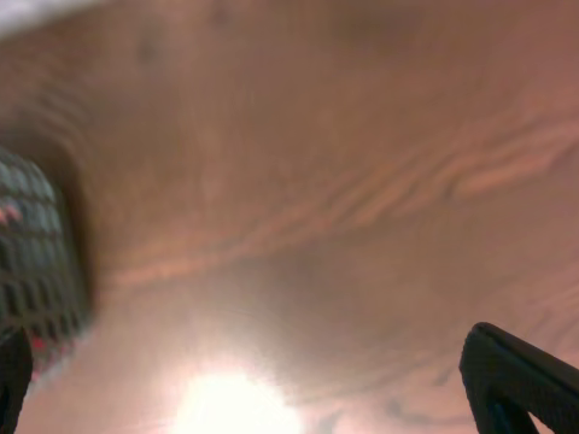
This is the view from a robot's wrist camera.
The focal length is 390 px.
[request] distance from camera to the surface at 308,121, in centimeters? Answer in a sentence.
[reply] I'd estimate 42.7 centimeters.
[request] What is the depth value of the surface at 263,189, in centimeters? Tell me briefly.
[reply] 42.4 centimeters from the camera.
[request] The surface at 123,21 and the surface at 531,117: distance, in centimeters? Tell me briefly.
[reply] Around 45.8 centimeters, point to point.
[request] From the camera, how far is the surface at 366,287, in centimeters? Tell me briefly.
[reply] 41.6 centimeters, roughly.
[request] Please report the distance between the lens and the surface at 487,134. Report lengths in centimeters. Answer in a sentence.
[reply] The depth is 42.2 centimeters.
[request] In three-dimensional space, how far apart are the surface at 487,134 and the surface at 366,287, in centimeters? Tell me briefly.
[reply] 20.1 centimeters or so.
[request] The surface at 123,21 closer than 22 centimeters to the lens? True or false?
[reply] False
